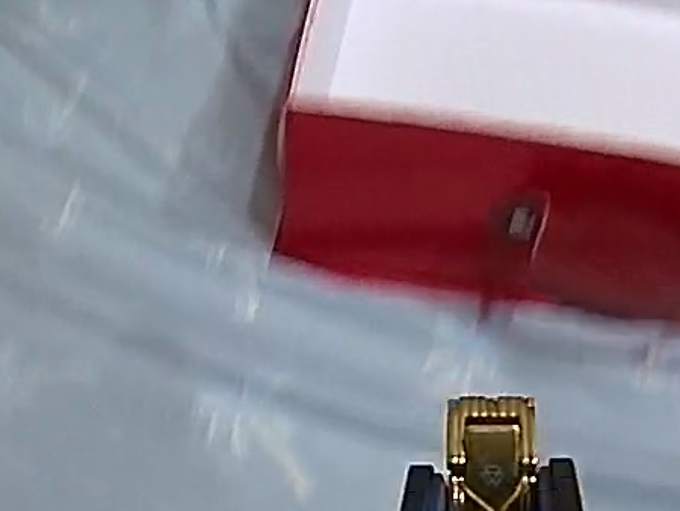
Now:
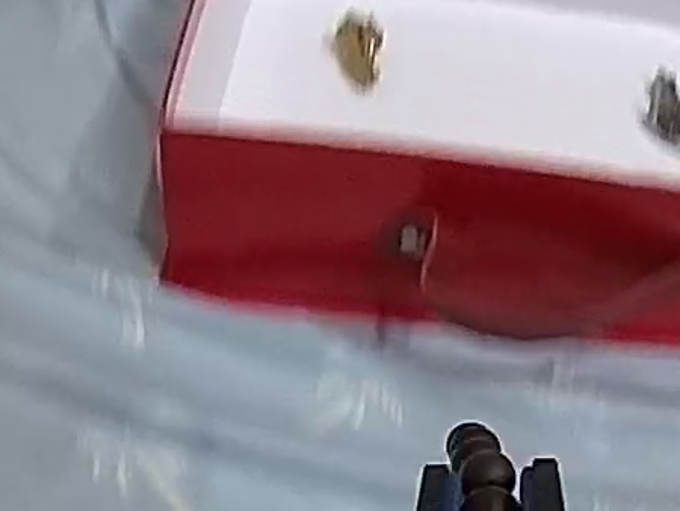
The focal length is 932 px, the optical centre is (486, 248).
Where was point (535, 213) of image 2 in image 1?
[640, 201]
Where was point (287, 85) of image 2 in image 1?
[399, 71]
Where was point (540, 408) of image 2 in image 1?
[637, 388]
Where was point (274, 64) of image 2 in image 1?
[385, 51]
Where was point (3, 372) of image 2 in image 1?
[120, 338]
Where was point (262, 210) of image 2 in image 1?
[379, 190]
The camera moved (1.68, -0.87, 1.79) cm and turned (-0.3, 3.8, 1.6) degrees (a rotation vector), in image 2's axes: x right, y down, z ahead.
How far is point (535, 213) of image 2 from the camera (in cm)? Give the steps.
Match in image 1: (640, 201)
Lens distortion: small
Corrected for the turn = (640, 201) rotated by (0.3, -3.8, -1.6) degrees = (576, 193)
Shift in x = 576 - 535 = 41 px
Pixels from centre = 576 - 486 = 90 px
Depth = (focal length · move right - pixels from centre · move ahead) / shift = (932 · 1.68 - 90 · 1.79) / 41 = (1565.76 - 161.1) / 41 = 1404.66 / 41 = 34.3 cm
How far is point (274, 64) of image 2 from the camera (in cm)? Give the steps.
Match in image 1: (385, 51)
Lens distortion: too large to triangulate
Estimated depth ≈ 46.9 cm
